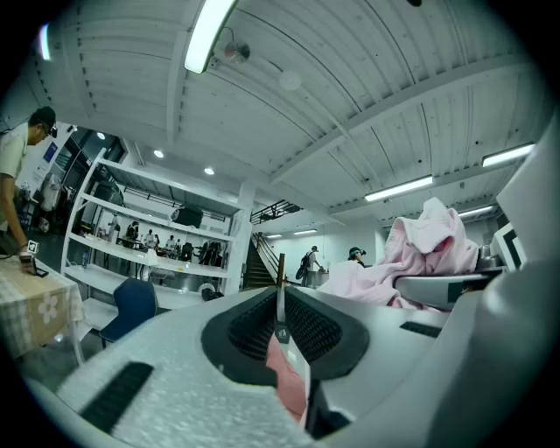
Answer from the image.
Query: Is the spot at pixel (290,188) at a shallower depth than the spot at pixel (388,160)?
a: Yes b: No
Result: b
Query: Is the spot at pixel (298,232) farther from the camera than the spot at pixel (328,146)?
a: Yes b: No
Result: a
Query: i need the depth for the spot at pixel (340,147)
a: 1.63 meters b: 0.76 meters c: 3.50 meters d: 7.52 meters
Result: a
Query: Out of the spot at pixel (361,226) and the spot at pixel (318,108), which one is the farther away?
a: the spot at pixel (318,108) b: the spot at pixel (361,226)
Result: b
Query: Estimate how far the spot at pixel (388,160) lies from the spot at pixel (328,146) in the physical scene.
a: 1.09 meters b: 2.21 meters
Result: a
